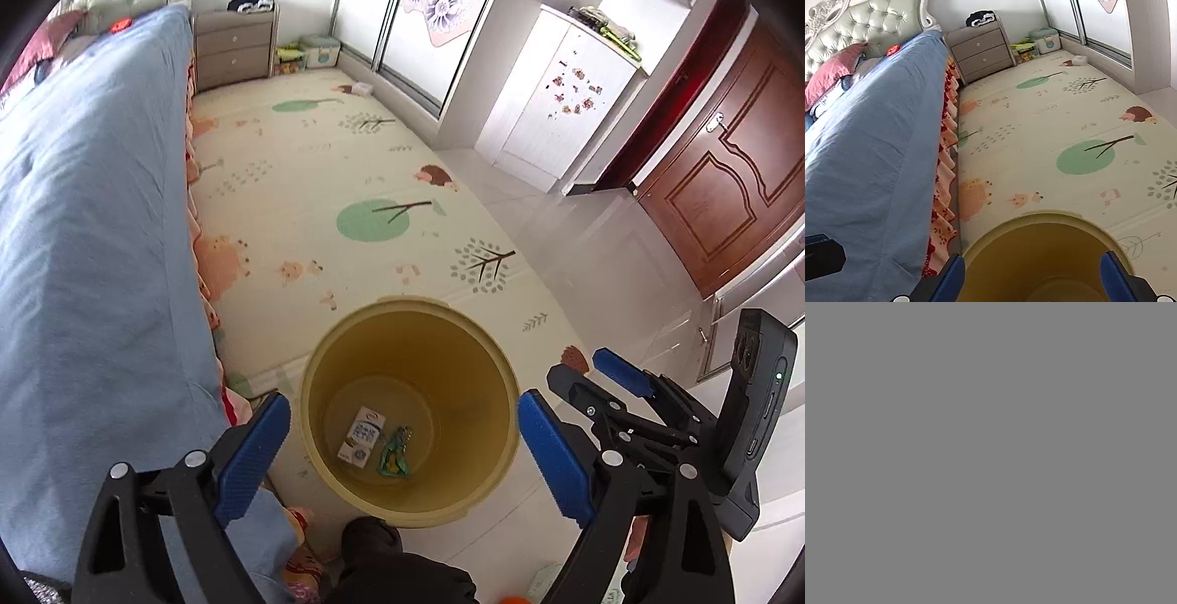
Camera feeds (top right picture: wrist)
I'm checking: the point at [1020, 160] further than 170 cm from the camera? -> No
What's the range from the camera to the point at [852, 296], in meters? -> Somewhere near 0.233 m.
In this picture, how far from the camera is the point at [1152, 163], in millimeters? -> 628 mm, roughly.
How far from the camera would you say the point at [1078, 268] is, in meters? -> Approximately 0.412 m.
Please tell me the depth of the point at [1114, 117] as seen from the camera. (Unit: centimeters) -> Around 86.7 cm.
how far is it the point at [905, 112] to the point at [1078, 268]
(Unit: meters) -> About 0.622 m, straight-line.
